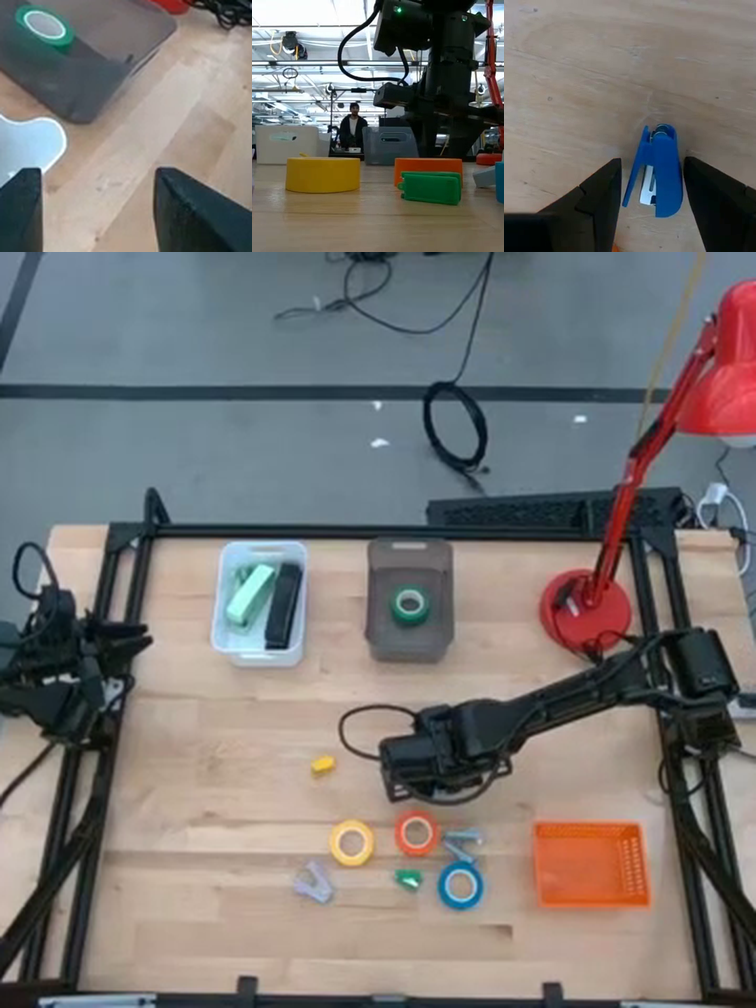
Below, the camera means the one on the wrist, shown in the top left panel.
**What is the depth value of the surface at (104, 237)?**
40.4 cm

**What is the depth value of the surface at (12, 37)?**
45.5 cm

**What is the depth value of the surface at (249, 114)?**
63.4 cm

**What is the depth value of the surface at (47, 60)?**
45.0 cm

**What is the depth value of the surface at (48, 211)?**
39.5 cm

**What is the depth value of the surface at (226, 101)?**
63.1 cm

